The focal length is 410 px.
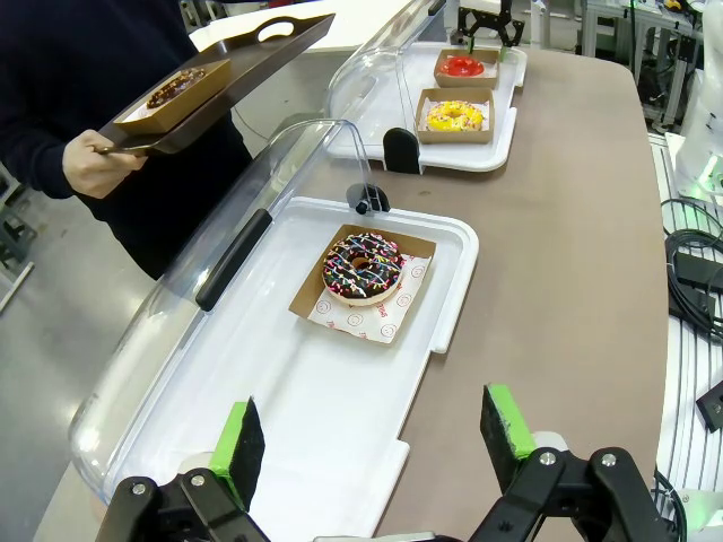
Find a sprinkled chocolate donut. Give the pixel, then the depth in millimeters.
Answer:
(362, 265), 469 millimeters

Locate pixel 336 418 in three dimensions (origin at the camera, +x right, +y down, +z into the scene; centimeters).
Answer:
(-2.5, 14.5, 40.3)

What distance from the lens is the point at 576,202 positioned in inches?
20.35

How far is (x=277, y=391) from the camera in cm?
43.3

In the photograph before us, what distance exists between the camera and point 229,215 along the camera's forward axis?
0.364 meters

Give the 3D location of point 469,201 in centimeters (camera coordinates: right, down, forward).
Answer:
(15.2, -10.6, 55.4)

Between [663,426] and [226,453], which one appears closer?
[226,453]

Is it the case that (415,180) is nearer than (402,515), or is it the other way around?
(402,515)

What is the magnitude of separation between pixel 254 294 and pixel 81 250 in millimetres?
2373

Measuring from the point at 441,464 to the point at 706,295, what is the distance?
21.74 inches

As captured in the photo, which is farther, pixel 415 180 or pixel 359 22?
pixel 359 22

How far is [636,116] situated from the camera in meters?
0.612

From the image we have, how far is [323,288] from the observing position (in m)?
0.482

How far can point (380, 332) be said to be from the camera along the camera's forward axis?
0.435 metres

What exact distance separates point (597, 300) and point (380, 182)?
0.357 meters

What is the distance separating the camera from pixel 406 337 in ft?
1.435

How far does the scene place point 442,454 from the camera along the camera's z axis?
0.366 metres

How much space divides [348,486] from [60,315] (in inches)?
91.85
